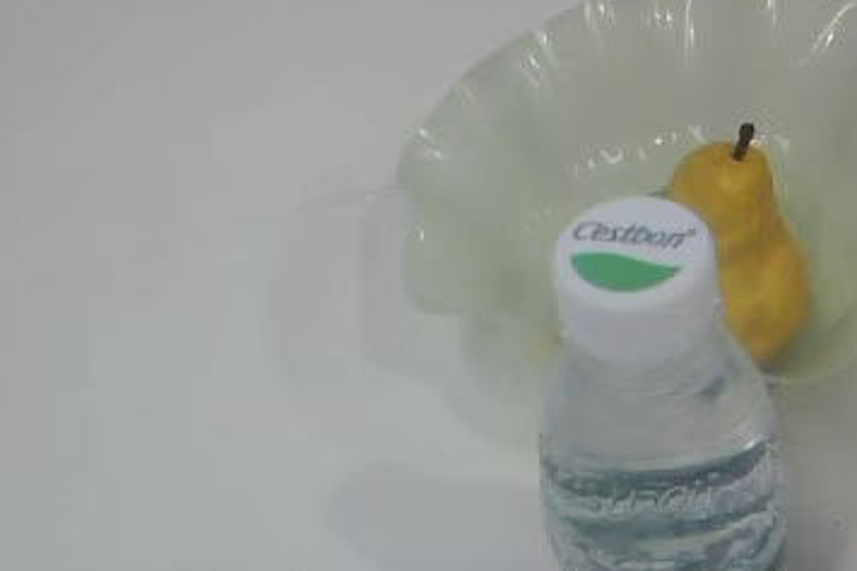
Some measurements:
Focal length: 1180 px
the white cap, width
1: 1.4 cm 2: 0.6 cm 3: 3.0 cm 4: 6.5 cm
3
